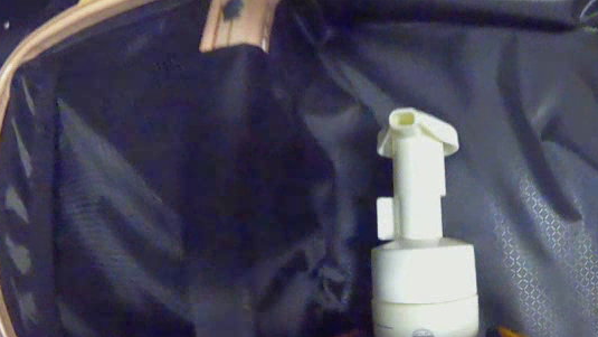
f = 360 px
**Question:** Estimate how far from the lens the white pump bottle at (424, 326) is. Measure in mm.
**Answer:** around 105 millimetres

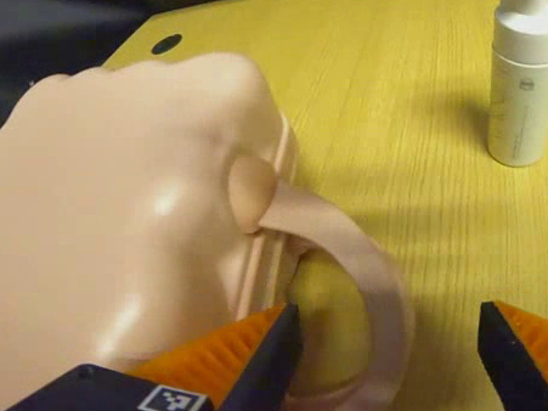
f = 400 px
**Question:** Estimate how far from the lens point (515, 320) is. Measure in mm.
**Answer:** around 116 millimetres

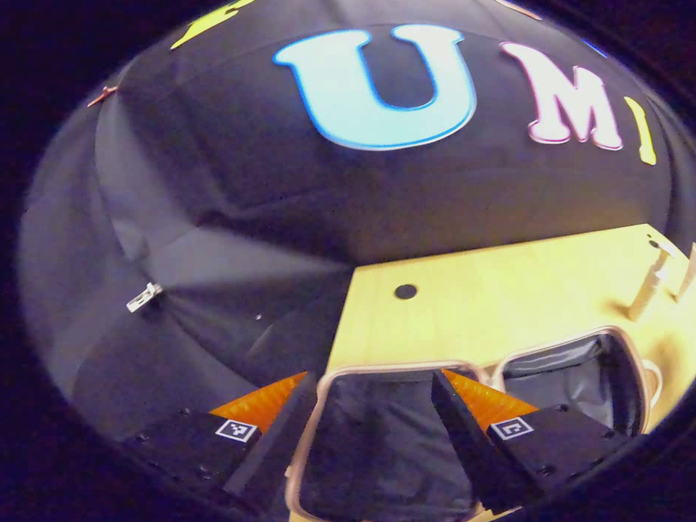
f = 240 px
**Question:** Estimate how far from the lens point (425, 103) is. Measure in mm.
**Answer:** around 297 millimetres

